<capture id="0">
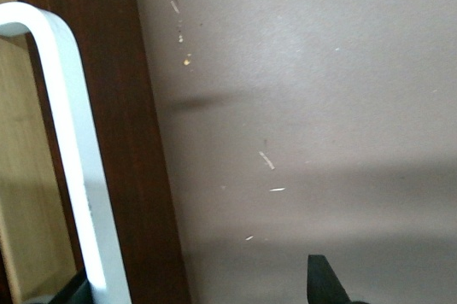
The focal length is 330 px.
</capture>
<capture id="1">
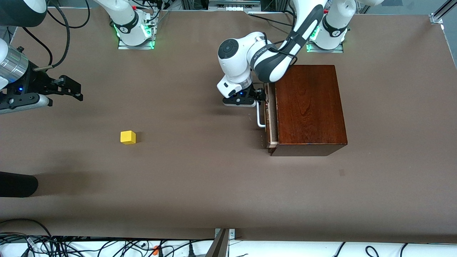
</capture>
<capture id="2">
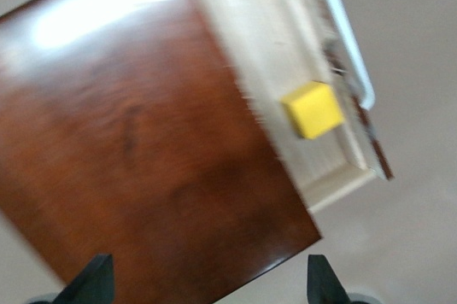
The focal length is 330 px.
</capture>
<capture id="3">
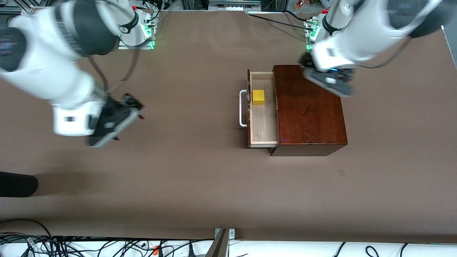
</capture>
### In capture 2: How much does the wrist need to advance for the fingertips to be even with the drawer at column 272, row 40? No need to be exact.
Close to 24 centimeters.

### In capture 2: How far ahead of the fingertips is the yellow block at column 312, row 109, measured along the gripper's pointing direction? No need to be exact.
23 centimeters more.

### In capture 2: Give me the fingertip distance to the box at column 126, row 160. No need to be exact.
Around 18 centimeters to the box at column 126, row 160.

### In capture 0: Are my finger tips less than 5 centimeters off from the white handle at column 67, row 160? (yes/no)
no

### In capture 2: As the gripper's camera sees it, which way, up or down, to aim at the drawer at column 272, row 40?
Up, in its own frame.

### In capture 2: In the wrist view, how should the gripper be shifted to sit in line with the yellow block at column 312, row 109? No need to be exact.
It needs 10 centimeters right and 8 centimeters up.

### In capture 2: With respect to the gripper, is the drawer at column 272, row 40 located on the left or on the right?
Looks like right.

